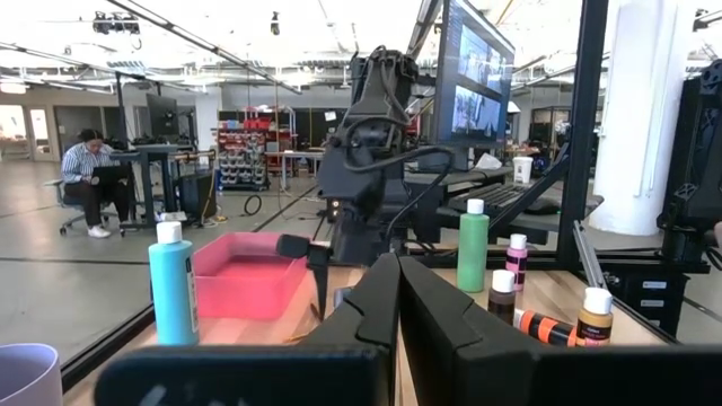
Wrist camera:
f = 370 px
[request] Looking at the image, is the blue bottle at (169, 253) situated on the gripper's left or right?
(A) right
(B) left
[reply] B
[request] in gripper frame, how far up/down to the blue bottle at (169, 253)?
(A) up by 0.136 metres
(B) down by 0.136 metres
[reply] B
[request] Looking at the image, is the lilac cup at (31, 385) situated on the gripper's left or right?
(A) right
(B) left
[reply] B
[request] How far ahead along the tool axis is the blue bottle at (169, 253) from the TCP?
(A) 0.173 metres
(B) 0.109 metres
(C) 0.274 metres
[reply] C
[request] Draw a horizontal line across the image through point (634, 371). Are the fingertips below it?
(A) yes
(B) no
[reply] B
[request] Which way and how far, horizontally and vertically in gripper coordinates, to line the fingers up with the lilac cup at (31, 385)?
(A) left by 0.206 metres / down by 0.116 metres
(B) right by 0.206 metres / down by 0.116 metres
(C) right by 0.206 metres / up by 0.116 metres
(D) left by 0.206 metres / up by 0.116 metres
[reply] A
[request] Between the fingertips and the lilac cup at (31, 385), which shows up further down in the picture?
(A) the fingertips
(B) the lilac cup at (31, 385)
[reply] B
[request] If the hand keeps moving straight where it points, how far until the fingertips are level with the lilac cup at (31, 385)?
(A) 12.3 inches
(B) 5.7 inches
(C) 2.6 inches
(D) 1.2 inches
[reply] C
